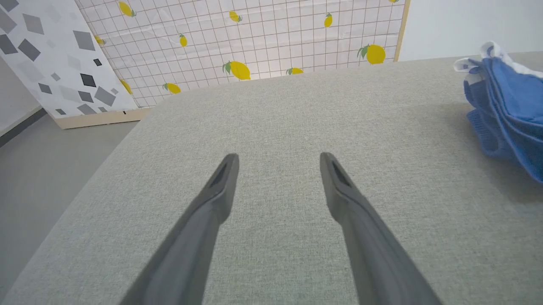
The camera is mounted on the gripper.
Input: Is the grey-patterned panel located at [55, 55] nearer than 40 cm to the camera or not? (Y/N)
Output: N.
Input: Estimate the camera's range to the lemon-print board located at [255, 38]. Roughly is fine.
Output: 85 cm.
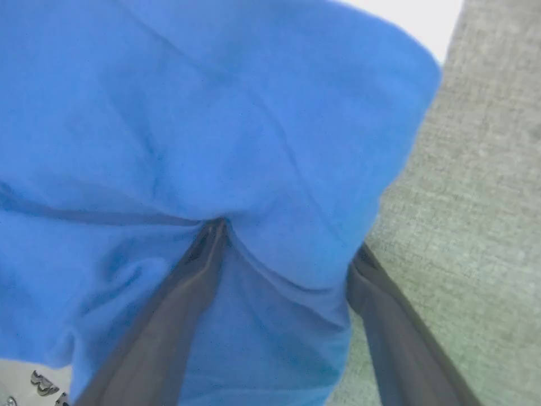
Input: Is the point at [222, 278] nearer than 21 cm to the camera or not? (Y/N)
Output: Y.
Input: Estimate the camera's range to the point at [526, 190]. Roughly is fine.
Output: 8 cm.
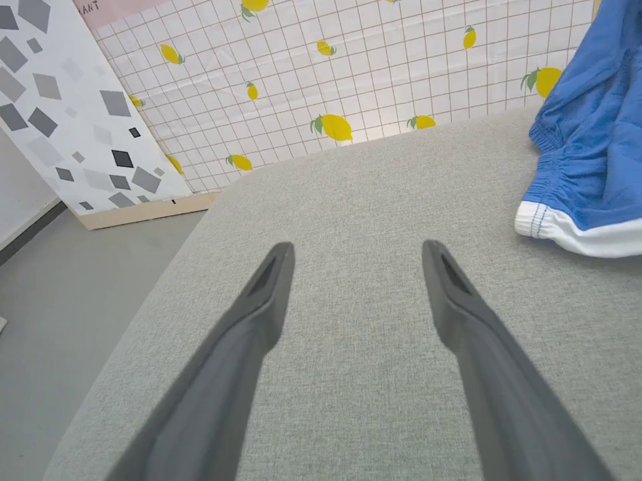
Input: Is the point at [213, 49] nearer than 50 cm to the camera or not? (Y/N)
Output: N.
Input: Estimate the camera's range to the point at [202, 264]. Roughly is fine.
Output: 37 cm.
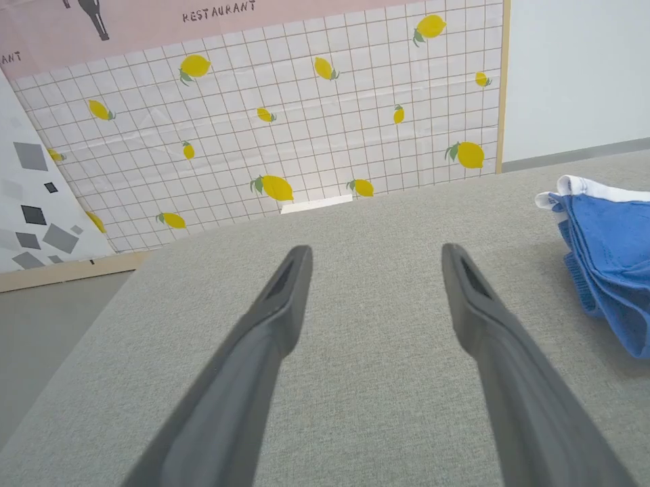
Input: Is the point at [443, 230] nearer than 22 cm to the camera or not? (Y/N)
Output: N.
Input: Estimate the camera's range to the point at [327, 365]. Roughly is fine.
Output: 26 cm.
